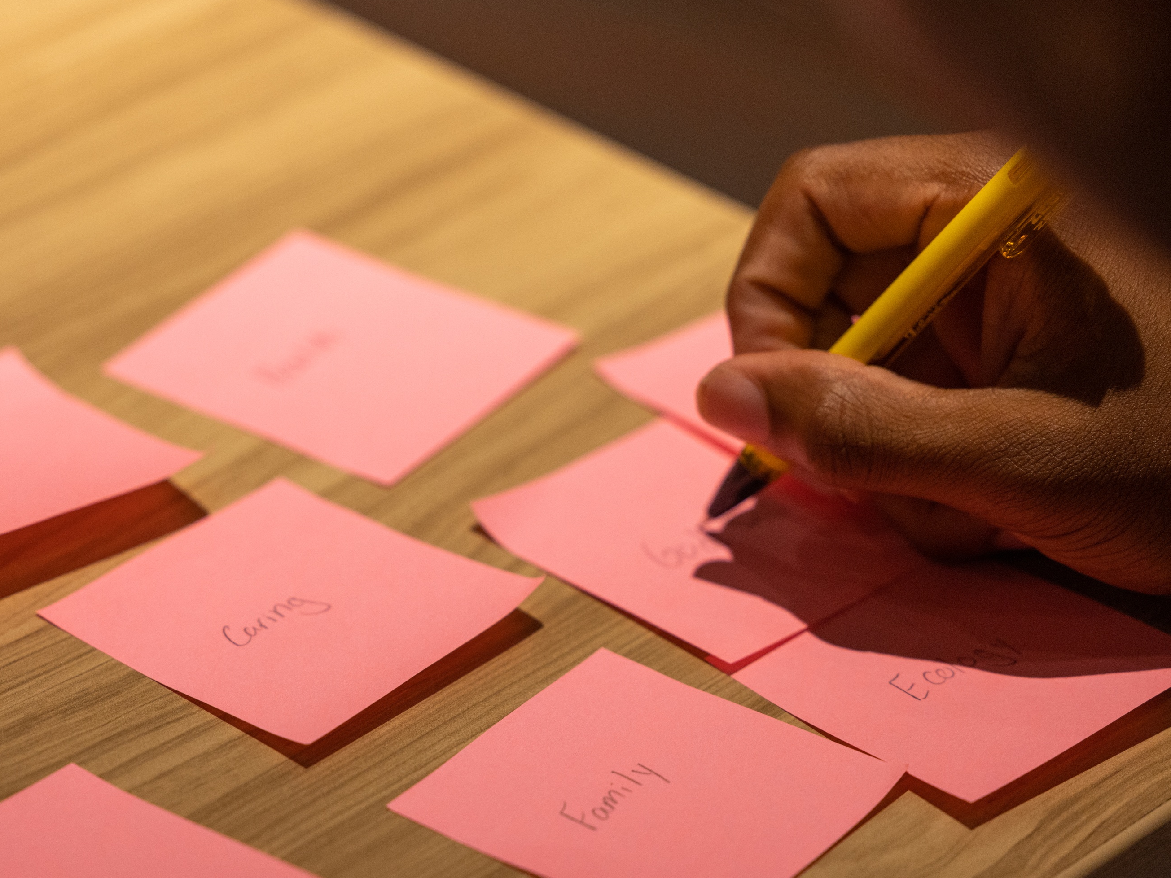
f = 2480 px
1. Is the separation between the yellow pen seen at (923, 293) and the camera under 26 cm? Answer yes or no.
No
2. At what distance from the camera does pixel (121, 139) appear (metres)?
About 0.729 m
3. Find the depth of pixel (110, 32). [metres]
About 0.788 m
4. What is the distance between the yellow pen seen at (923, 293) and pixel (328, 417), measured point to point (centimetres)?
About 15.0 cm
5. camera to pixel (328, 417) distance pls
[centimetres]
About 62.2 cm
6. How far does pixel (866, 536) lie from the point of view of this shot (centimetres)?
About 58.8 cm
